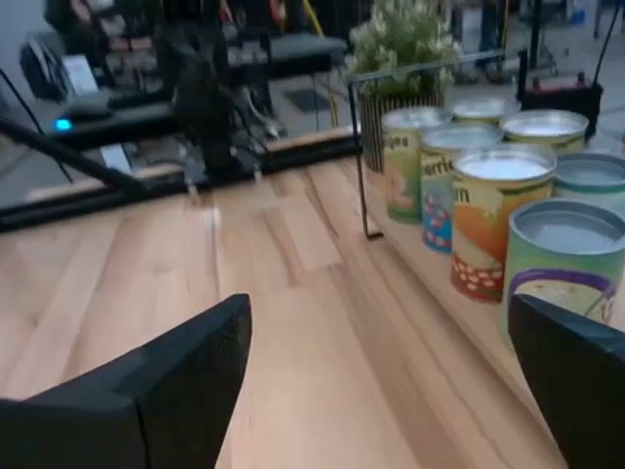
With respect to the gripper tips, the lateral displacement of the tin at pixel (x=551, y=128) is 152 millimetres to the right.
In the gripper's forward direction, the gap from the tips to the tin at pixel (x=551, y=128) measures 250 millimetres.
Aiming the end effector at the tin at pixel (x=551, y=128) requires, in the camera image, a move up.
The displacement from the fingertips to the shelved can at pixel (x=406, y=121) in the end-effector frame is 44 millimetres to the right, 18 millimetres up and 315 millimetres forward.
